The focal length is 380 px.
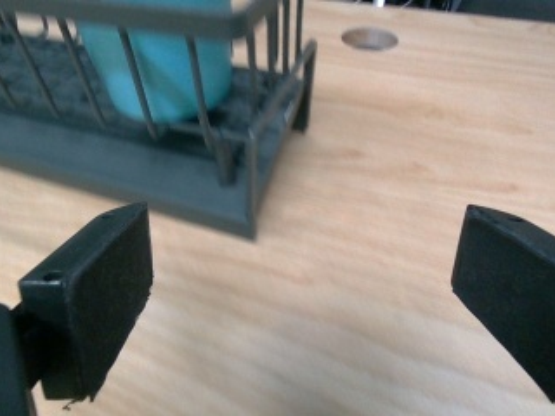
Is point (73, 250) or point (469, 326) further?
point (469, 326)

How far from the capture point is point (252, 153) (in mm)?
152

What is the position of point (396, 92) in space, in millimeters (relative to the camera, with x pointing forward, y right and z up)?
(274, 85, 83)

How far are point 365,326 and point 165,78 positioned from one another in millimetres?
131

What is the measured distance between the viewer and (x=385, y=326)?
153 mm

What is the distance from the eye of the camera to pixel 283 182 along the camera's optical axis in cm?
21.0

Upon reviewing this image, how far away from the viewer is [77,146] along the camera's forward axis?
204 mm

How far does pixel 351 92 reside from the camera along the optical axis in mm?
275

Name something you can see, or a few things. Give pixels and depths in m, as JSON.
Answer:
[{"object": "cup", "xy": [158, 73], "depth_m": 0.155}]

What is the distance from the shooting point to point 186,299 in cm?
16.1

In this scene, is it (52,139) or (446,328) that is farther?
(52,139)

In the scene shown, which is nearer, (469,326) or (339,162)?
(469,326)

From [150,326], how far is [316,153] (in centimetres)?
13.4

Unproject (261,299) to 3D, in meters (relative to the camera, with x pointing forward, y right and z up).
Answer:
(0.161, -0.007, -0.039)

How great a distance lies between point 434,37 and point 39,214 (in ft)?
1.119

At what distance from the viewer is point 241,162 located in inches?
7.39

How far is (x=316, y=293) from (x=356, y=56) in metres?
0.228

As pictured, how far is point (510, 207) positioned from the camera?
198mm
